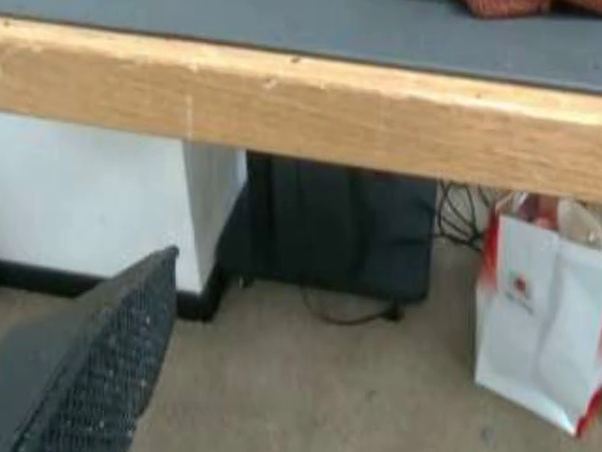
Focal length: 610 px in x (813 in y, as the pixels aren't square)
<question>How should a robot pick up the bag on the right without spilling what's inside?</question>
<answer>Grip it near its top edge and lift it slowly, keeping it upright.</answer>
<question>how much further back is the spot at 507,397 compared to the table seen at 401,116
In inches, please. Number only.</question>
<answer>33.3</answer>
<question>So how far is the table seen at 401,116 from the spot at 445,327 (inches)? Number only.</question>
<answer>39.1</answer>
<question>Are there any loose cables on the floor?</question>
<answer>Yes, dark cables.</answer>
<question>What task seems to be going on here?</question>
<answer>No clear task; the view is under a table edge.</answer>
